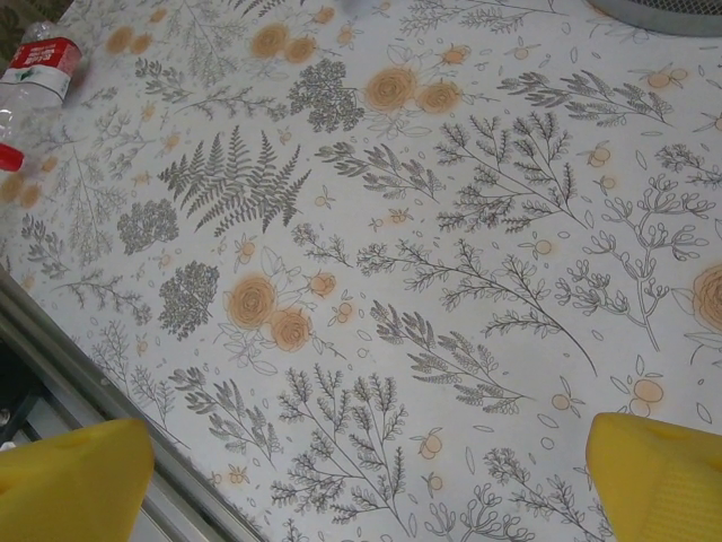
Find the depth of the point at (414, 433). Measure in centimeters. The depth of the point at (414, 433) is 25.6 cm.
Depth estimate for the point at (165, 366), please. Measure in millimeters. The distance between the lens and the point at (165, 366) is 332 mm.
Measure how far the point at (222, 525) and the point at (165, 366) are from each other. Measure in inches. The 3D distance between the point at (222, 525) and the point at (165, 366) comes to 4.8 in.
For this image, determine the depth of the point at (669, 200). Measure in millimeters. The distance between the lens and the point at (669, 200) is 248 mm.
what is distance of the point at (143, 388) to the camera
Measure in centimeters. Seen from the camera, the point at (143, 388) lies at a depth of 33.2 cm.
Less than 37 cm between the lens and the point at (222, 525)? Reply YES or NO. YES
